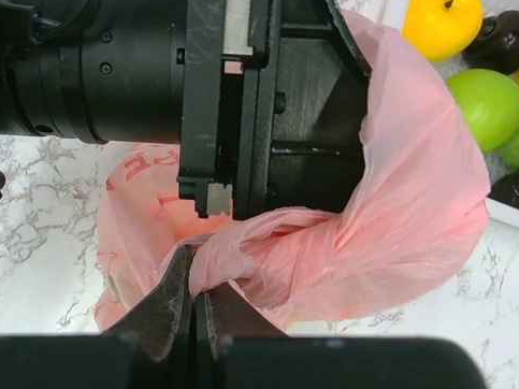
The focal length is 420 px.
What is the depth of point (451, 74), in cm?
44.8
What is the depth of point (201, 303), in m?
0.096
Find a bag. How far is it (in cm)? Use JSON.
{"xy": [411, 226], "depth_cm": 13.7}
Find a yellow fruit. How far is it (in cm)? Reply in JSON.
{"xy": [444, 19], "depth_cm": 38.3}
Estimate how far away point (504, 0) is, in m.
0.421
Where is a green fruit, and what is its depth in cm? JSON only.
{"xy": [489, 98], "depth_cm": 36.4}
